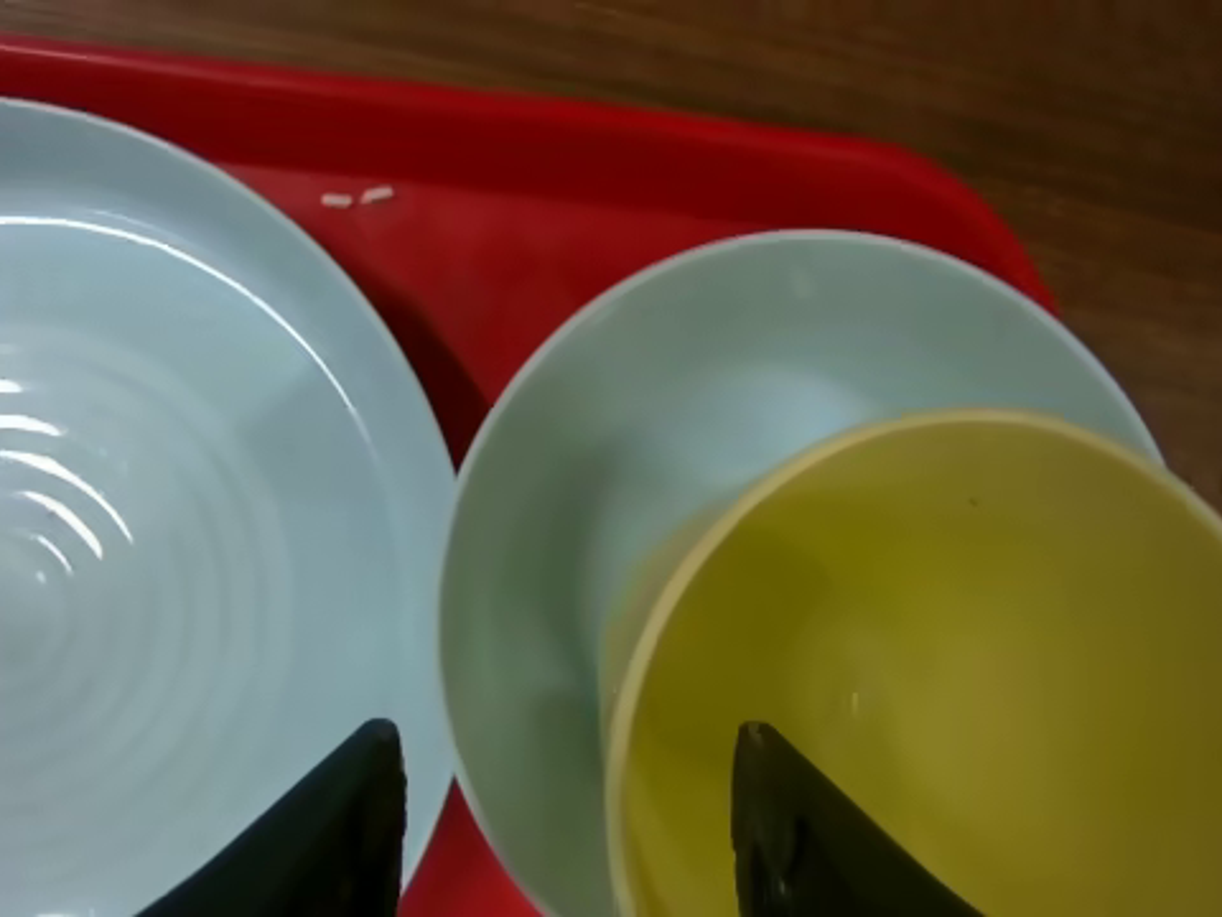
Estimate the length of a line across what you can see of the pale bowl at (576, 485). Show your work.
Physical span ≈ 11.2 cm
Edges: (453, 731), (995, 280)
Apparent span = sqrt((995 - 453)^2 + (731 - 280)^2) = 705 px
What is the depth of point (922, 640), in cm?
13.4
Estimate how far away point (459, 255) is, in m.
0.17
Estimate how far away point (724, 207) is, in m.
0.18
